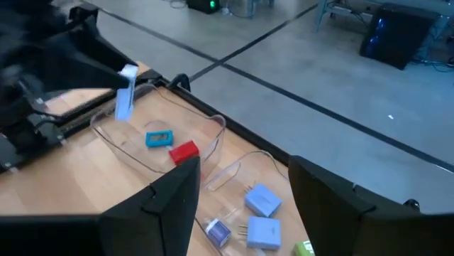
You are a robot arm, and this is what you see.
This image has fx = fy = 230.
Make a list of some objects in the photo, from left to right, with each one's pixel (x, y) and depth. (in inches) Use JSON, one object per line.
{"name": "clear plastic bin", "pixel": [155, 109], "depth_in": 25.9}
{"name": "red block", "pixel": [188, 150], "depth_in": 20.9}
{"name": "clear plastic bin", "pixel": [221, 198], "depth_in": 18.5}
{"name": "black computer tower", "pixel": [395, 33], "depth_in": 89.1}

